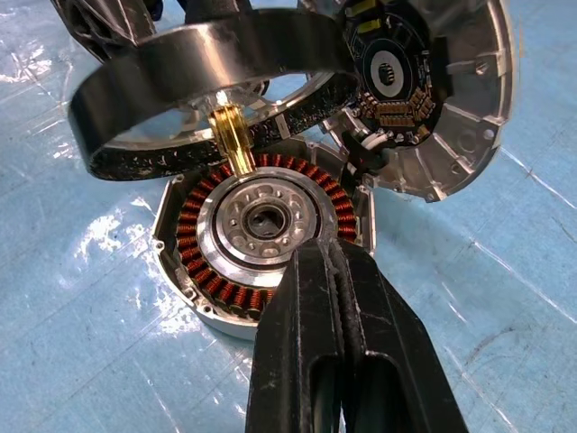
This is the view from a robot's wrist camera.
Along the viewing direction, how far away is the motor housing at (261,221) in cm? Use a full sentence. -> The distance between the lens and the motor housing at (261,221) is 15.3 cm.
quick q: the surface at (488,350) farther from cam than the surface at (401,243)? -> no
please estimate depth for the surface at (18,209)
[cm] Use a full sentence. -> From the lens, the surface at (18,209) is about 19.1 cm away.
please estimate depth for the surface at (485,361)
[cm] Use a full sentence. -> Seen from the camera, the surface at (485,361) lies at a depth of 14.9 cm.
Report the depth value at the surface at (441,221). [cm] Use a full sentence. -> The surface at (441,221) has a depth from the camera of 18.4 cm.
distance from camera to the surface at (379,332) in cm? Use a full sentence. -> The z-distance from the camera to the surface at (379,332) is 6.2 cm.
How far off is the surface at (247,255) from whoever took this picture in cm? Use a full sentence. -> The distance from the camera to the surface at (247,255) is 14.3 cm.
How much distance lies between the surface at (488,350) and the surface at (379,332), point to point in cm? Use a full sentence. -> The straight-line distance between the surface at (488,350) and the surface at (379,332) is 12.0 cm.
